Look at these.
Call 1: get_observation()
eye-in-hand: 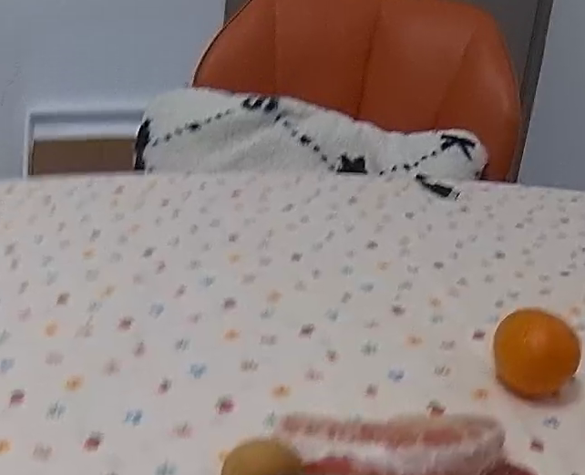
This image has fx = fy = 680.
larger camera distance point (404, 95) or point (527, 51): Point (527, 51)
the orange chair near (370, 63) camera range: 101 cm
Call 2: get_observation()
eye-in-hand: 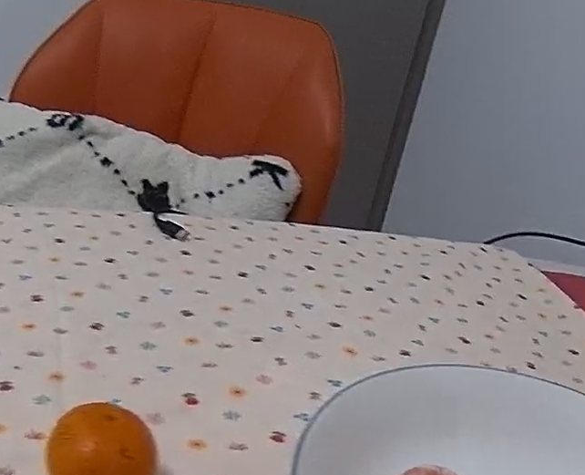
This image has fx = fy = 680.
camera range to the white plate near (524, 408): 30 cm
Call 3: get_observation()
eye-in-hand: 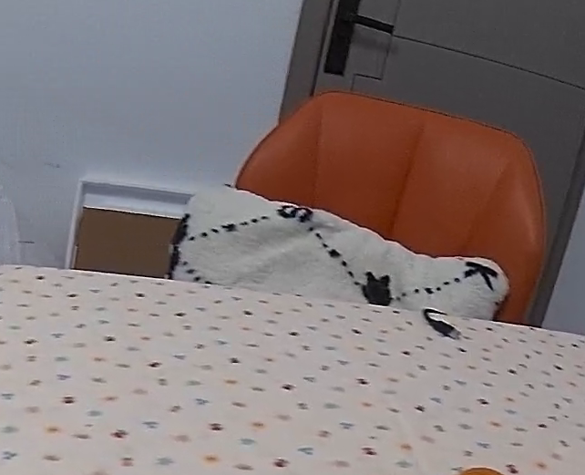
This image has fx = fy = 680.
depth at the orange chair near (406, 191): 105 cm
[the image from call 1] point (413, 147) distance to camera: 91 cm
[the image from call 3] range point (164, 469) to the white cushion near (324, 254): 62 cm
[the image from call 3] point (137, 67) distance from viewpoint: 168 cm
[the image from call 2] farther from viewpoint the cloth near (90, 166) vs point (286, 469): The cloth near (90, 166)
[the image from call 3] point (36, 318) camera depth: 47 cm
